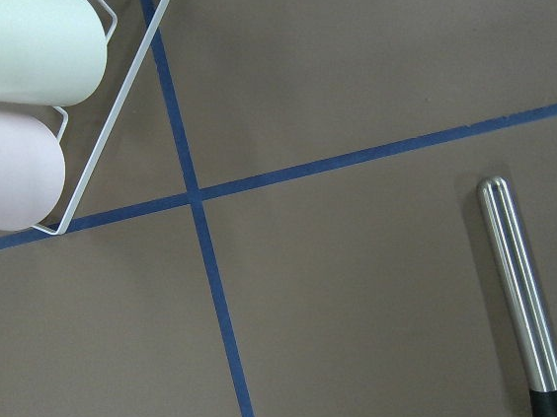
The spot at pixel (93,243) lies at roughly 14.7 inches from the camera.
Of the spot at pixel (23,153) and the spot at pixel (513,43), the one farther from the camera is the spot at pixel (513,43).
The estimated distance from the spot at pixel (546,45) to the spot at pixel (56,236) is 17.3 inches.
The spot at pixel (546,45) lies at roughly 15.5 inches from the camera.
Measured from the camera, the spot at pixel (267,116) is 15.1 inches away.
